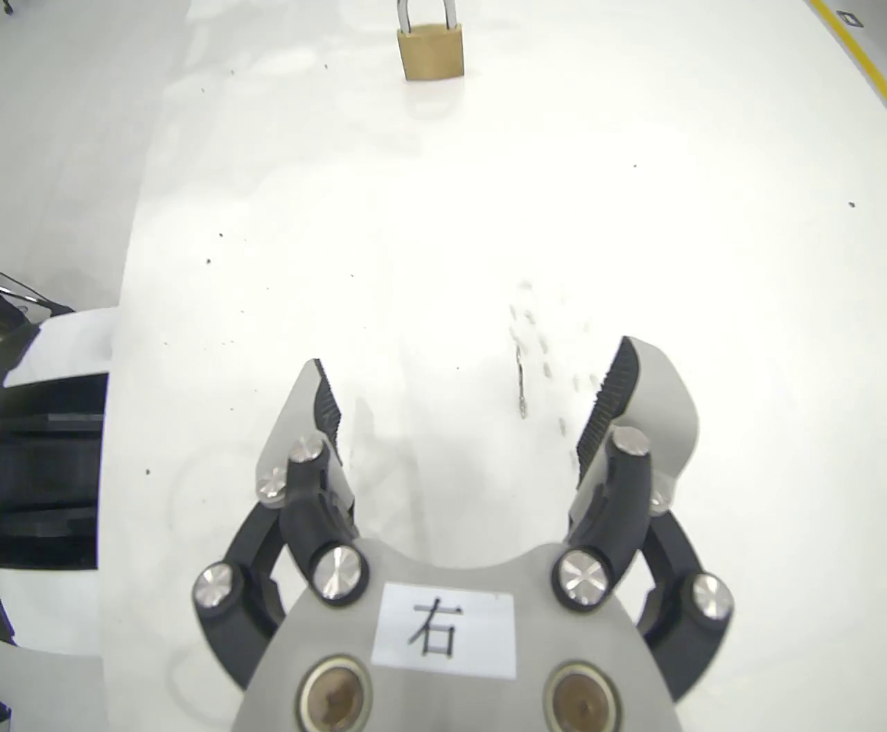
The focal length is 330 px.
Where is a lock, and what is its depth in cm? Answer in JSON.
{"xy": [432, 53], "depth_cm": 22.4}
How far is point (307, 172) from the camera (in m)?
0.227
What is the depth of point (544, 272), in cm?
18.9
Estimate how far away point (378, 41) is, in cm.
25.6
